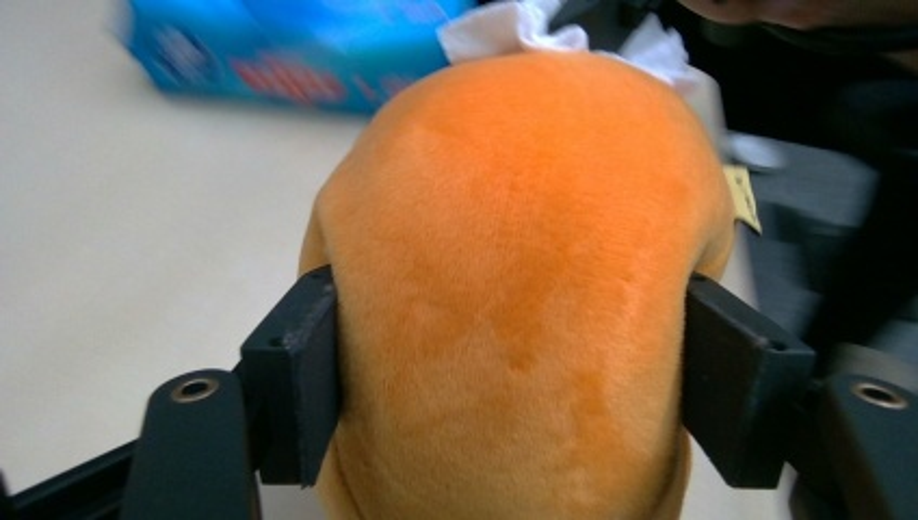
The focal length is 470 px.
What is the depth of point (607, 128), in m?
0.083
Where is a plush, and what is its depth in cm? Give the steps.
Pixel: (520, 219)
Edges: (336, 285), (685, 285)
Apparent size = 685 − 336 = 349 px
Actual size ≈ 5.9 cm
Distance = focal length × actual size / apparent size = 470 × 5.9 / 349 = 7.9 cm
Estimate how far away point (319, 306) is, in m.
0.077
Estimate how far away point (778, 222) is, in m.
1.278
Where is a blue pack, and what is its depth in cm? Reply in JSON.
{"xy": [317, 53], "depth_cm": 26.3}
